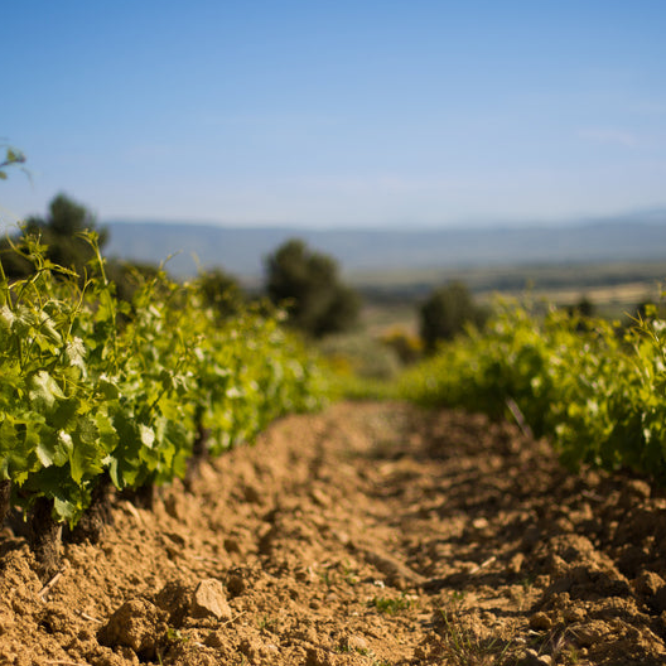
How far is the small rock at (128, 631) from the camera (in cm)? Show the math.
Opposite edges: (100, 630), (155, 654)
True size ≈ 24.1 cm
Size in the image = √((155 - 100)² + (654 - 630)²) = 60 px
Focal length ≈ 750 px
Distance from the camera = focal length × true size / size in the image = 750 × 24.1 / 60 = 301.2 cm
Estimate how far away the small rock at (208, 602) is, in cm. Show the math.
Opposite edges: (210, 578), (210, 619)
True size ≈ 17.8 cm
Size in the image = 619 - 578 = 41 px
Distance from the camera = focal length × true size / size in the image = 750 × 17.8 / 41 = 325.6 cm
